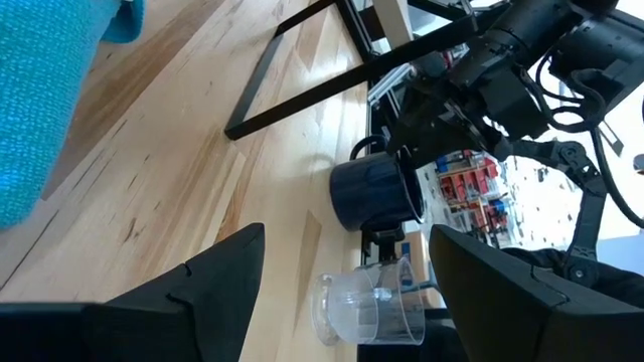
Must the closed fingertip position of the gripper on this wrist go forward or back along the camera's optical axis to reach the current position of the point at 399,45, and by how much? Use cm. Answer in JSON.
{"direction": "forward", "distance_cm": 7.3}

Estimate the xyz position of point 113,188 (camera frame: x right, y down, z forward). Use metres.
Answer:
(-0.108, 0.002, 0.166)

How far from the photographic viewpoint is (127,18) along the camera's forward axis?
6.56 inches

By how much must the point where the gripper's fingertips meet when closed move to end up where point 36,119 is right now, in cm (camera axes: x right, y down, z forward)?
(-11.7, -4.3, 1.0)

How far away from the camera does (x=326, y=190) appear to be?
396 millimetres

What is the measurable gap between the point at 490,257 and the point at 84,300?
16.2 cm

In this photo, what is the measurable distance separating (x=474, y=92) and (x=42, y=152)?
0.339m

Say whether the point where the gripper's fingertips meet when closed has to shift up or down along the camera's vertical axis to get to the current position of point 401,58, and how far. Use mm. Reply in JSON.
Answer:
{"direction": "up", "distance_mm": 89}

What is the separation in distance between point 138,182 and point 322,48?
41.3 cm

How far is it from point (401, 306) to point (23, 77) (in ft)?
0.850

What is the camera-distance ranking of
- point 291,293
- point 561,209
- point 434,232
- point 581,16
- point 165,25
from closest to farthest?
point 434,232
point 165,25
point 291,293
point 581,16
point 561,209

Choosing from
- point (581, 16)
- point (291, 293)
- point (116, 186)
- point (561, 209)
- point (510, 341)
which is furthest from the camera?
point (561, 209)

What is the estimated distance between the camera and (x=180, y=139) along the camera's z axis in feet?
0.701

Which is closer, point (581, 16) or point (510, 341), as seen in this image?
point (510, 341)

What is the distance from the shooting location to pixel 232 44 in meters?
0.297

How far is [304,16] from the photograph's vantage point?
1.130 feet

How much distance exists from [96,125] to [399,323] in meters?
0.246

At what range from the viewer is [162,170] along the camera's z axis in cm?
19.5

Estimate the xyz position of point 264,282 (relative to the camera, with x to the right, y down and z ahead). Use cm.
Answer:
(-4.6, 7.6, 25.2)

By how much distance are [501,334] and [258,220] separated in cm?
21.4

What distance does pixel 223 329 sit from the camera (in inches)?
2.87

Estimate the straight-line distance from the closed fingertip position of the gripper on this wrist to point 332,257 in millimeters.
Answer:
264

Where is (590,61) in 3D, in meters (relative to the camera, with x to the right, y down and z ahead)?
(0.253, -0.116, 0.307)

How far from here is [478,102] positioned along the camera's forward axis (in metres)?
0.331

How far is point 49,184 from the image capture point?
141 mm

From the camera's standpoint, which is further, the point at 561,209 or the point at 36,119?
the point at 561,209
